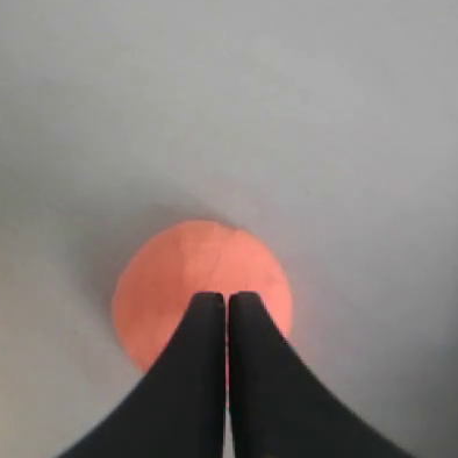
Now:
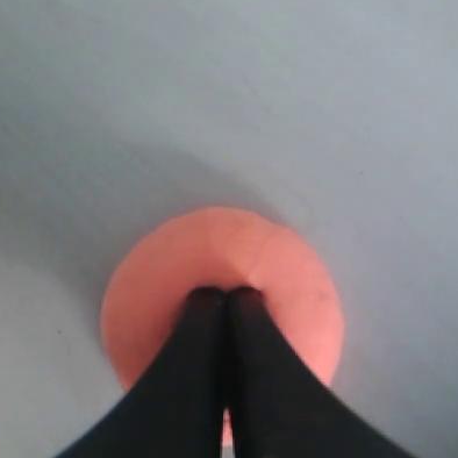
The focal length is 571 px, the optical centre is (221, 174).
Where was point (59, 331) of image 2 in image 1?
[73, 331]
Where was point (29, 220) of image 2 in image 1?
[44, 247]
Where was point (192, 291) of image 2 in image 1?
moved
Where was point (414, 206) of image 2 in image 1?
[336, 196]
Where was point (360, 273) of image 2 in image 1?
[302, 253]
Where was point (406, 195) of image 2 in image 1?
[329, 189]
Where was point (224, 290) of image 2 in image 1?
moved
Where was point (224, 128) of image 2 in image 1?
[187, 158]
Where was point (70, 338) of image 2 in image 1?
[81, 335]
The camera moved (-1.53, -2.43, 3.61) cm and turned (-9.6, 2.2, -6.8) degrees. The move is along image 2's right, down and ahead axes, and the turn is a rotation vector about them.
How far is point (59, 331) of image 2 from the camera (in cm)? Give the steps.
Match in image 1: (73, 331)
Lens distortion: small
Without the rotation = (73, 331) rotated by (9.6, -2.2, 6.8) degrees = (42, 214)
Disparity in y = 214 - 331 = -117 px
Pixels from centre = 214 - 174 = 40 px
Depth = (focal length * move down - pixels from centre * move ahead) / disparity = (571 * (-2.43) - 40 * 3.61) / (-117) = (-1387.53 - 144.4) / (-117) = -1531.93 / (-117) = 13.1 cm
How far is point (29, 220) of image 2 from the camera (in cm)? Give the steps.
Match in image 1: (44, 247)
Lens distortion: small
Without the rotation = (44, 247) rotated by (9.6, -2.2, 6.8) degrees = (19, 129)
Disparity in y = 129 - 220 = -91 px
Pixels from centre = 129 - 174 = -45 px
Depth = (focal length * move down - pixels from centre * move ahead) / disparity = (571 * (-2.43) - (-45) * 3.61) / (-91) = (-1387.53 - (-162.45)) / (-91) = -1225.08 / (-91) = 13.5 cm
